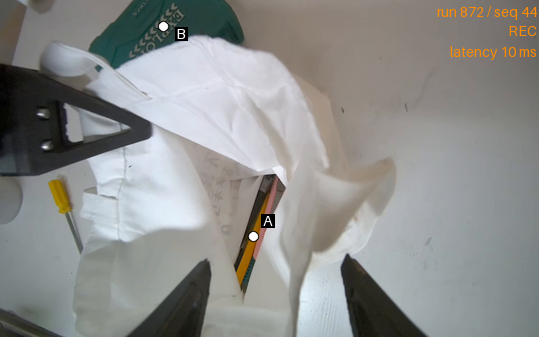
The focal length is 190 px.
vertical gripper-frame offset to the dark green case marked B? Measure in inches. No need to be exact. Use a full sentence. The TCP, moving up or down in the tool frame to center on the dark green case marked B, needs to go 6 in up.
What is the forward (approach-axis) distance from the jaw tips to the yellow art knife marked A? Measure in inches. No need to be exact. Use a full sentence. The remaining forward travel before the fingers are even with the yellow art knife marked A is 7 in.
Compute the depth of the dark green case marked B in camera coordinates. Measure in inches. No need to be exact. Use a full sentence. The dark green case marked B lies at roughly 13 in from the camera.
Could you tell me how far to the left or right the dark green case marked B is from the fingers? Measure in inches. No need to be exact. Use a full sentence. The lateral move that lines the hand up with the dark green case marked B is 8 in left.
